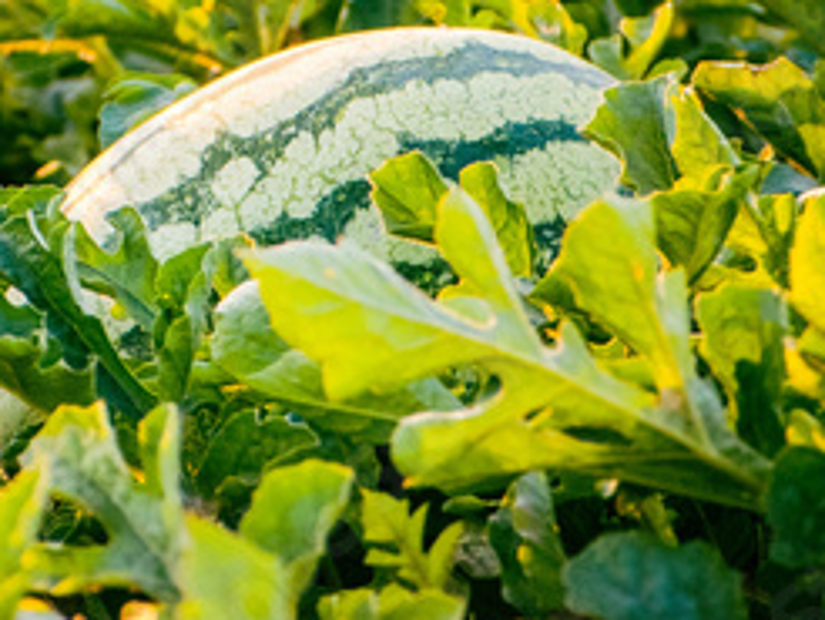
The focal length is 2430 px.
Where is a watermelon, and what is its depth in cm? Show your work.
Position in the image: (347, 129)
Edges: (72, 182), (595, 102)
Span in pixels = √((595 − 72)² + (182 − 102)²) = 529 px
Real span ≈ 30.2 cm
Distance = focal length × real span ÷ span in pixels = 2430 × 30.2 ÷ 529 = 138.7 cm
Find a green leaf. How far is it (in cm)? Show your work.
Position in the image: (521, 363)
Edges: (266, 296), (762, 470)
Span in pixels = √((762 − 266)² + (470 − 296)²) = 526 px
Real span ≈ 22.7 cm
Distance = focal length × real span ÷ span in pixels = 2430 × 22.7 ÷ 526 = 104.9 cm
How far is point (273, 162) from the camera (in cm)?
137.9
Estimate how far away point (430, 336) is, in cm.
103.8
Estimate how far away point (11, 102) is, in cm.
167.3
